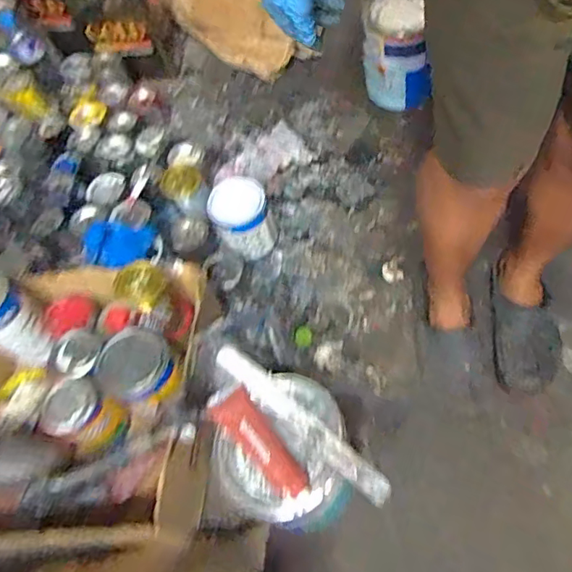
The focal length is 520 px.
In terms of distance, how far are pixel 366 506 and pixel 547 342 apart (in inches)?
15.53

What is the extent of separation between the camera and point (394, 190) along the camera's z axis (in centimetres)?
105.8

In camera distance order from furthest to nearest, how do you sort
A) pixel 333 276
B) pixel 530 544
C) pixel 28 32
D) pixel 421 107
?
pixel 28 32
pixel 421 107
pixel 333 276
pixel 530 544

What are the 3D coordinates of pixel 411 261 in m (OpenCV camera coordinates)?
(0.244, -0.049, 0.972)

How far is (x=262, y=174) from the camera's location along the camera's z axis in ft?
3.648

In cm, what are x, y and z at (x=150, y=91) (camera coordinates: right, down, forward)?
(-30.7, -45.8, 124.5)

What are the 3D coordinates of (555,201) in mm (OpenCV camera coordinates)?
(403, -125, 711)

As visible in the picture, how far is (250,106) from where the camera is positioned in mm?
1230

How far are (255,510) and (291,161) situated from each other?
71.4 centimetres

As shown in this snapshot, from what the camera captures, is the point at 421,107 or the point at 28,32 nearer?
the point at 421,107

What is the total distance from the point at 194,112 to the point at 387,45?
0.483 meters

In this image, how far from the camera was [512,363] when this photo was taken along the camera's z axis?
2.674 ft

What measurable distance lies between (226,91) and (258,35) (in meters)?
0.162

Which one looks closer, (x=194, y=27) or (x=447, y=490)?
(x=447, y=490)

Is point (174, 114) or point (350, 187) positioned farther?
point (174, 114)

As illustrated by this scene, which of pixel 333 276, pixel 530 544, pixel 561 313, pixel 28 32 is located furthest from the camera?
pixel 28 32

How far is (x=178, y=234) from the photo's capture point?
1.029 metres

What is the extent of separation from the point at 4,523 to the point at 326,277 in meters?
0.591

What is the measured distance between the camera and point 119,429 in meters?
0.893

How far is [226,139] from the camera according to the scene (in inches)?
46.78

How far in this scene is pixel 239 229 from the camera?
947 millimetres

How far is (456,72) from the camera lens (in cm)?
42.4

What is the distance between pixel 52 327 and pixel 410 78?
828 mm
